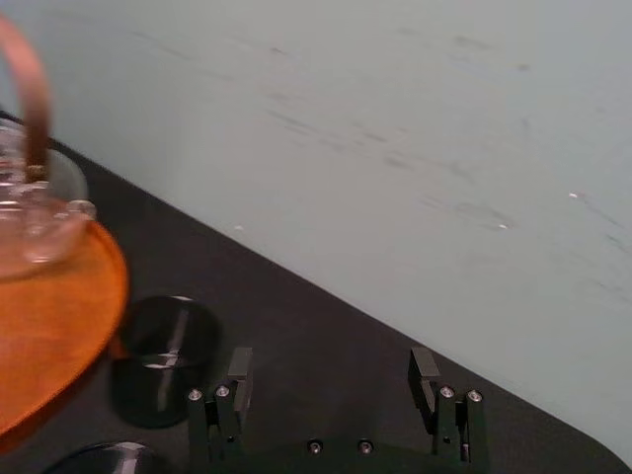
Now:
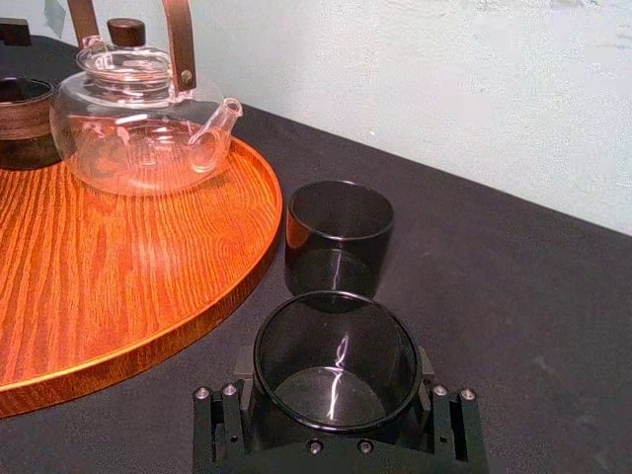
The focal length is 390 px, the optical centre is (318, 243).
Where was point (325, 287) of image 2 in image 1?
[145, 407]
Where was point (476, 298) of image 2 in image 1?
[294, 415]
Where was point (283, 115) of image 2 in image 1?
[156, 193]
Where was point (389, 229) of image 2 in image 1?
[214, 357]
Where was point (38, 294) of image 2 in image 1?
out of view
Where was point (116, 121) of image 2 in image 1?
out of view
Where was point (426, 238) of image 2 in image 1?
[263, 347]
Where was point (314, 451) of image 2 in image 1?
out of view
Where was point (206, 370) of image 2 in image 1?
out of view
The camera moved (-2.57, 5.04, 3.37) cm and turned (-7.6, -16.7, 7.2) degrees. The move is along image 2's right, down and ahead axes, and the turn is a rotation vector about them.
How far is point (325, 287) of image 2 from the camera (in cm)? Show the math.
In image 1: (145, 407)
Lens distortion: small
With the camera's turn undone = (145, 407) rotated by (7.6, 16.7, -7.2) degrees = (289, 351)
Parallax in y = 351 − 287 = 64 px
Pixels from centre = 351 − 243 = 108 px
Depth = (focal length × move down − pixels from centre × move ahead) ÷ parallax = (390 × 5.04 − 108 × 3.37) ÷ 64 = (1965.6 − 363.96) ÷ 64 = 1601.64 ÷ 64 = 25.0 cm
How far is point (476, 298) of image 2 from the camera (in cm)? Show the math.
In image 1: (294, 415)
Lens distortion: small
With the camera's turn undone = (294, 415) rotated by (7.6, 16.7, -7.2) degrees = (426, 355)
Parallax in y = 355 − 298 = 57 px
Pixels from centre = 355 − 243 = 112 px
Depth = (focal length × move down − pixels from centre × move ahead) ÷ parallax = (390 × 5.04 − 112 × 3.37) ÷ 57 = (1965.6 − 377.44) ÷ 57 = 1588.16 ÷ 57 = 27.9 cm
